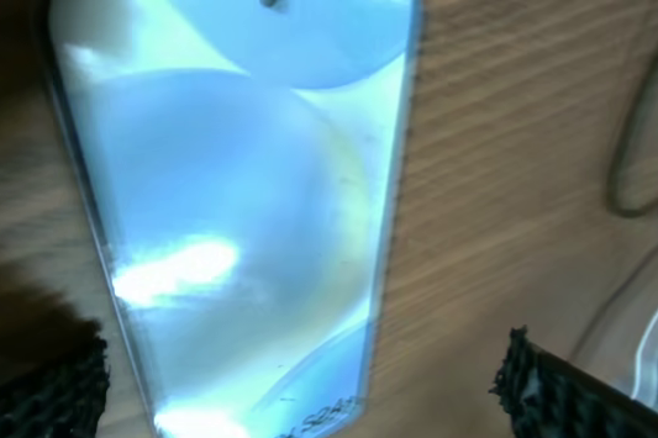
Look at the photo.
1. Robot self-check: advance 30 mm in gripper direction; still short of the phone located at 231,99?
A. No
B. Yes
A.
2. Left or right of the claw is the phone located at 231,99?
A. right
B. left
B.
